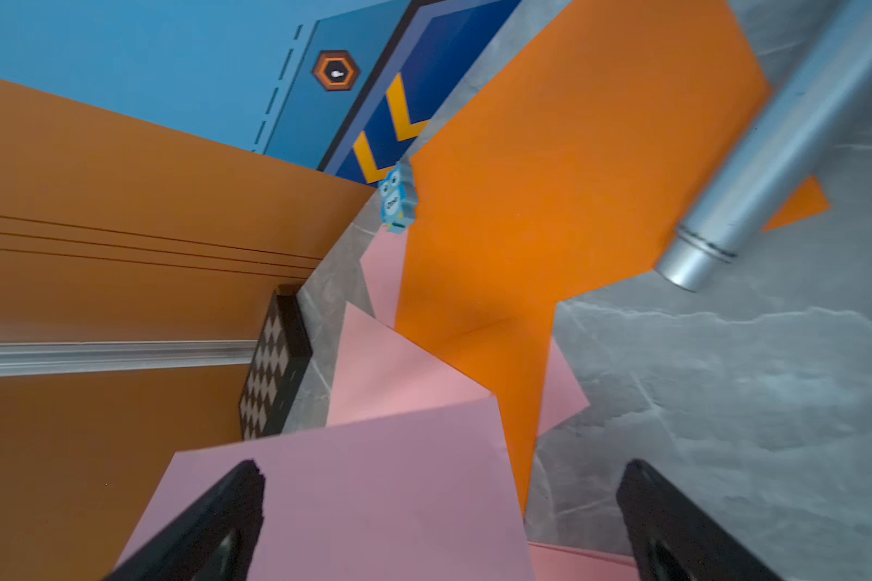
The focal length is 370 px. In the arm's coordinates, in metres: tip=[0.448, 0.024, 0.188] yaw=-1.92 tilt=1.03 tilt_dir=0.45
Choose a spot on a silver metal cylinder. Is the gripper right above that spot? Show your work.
Silver metal cylinder: at (778, 138)
Where the gripper would land: (684, 410)
Offset right in the image: about 0.059 m
Offset up in the image: about 0.119 m
Image right, in the arm's axes = (cos(yaw), sin(yaw)) = (cos(-1.92), sin(-1.92)) = (-0.342, -0.940)
Image up, in the arm's axes = (-sin(yaw), cos(yaw)) = (0.940, -0.342)
Move = offset right * image right + offset up * image up = 0.059 * (-0.342, -0.940) + 0.119 * (0.940, -0.342) = (0.092, -0.096) m
Target = tip + move = (0.448, 0.024) + (0.092, -0.096) = (0.540, -0.072) m
Distance to move = sqrt(0.092^2 + (-0.096)^2) = 0.133 m
Lined up (within 0.02 m)? 0.133 >= 0.02, so no
